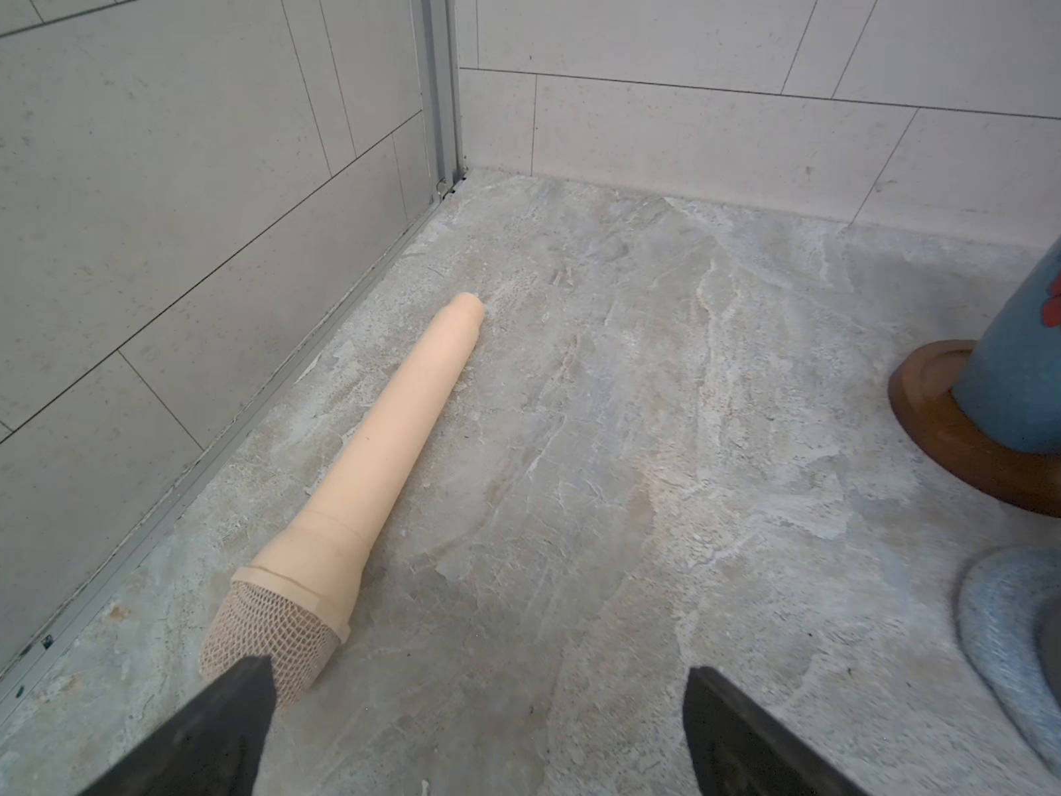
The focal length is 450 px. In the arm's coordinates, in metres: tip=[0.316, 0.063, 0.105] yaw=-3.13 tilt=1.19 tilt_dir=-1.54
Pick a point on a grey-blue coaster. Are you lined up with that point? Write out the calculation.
Grey-blue coaster: pixel (995, 601)
Where the gripper would land if lowered straight down: (487, 755)
Offset right in the image ≈ 0.217 m
Offset up in the image ≈ 0.046 m
Image right, in the arm's axes = (cos(yaw), sin(yaw)) = (cos(-3.13), sin(-3.13)) = (-1.000, -0.012)
Image up, in the arm's axes = (-sin(yaw), cos(yaw)) = (0.012, -1.000)
Move = offset right × image right + offset up × image up = 0.217 × (-1.000, -0.012) + 0.046 × (0.012, -1.000) = (-0.216, -0.049) m
Goal = tip + move = (0.316, 0.063) + (-0.216, -0.049) = (0.100, 0.014) m
Length of the move = √((-0.216)² + (-0.049)²) = 0.221 m
Lined up (within 0.02 m)? 0.221 ≥ 0.02, so no
